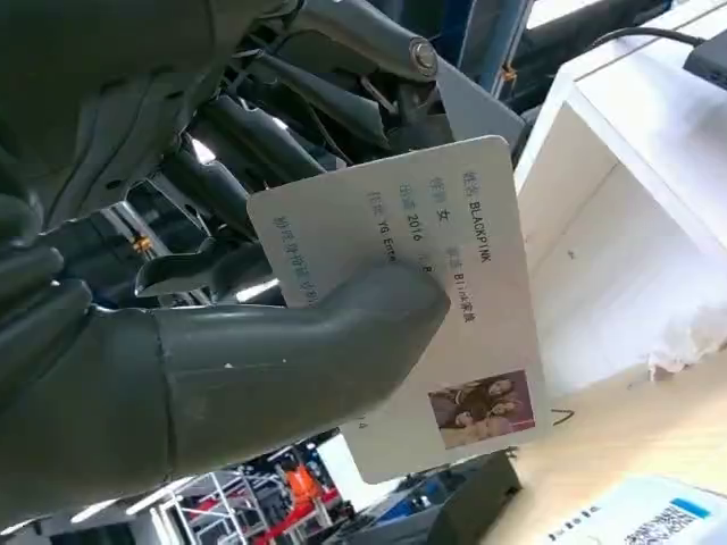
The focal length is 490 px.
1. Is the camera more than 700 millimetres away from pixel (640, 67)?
No
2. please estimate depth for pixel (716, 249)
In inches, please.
Depth: 11.0 inches.
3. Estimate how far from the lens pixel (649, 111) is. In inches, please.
Approximately 12.2 inches.
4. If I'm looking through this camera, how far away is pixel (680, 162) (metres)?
It's about 0.295 metres away.
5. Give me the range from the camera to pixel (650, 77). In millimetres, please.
320 millimetres.
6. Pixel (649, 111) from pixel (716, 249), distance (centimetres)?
That's roughly 10.2 centimetres.
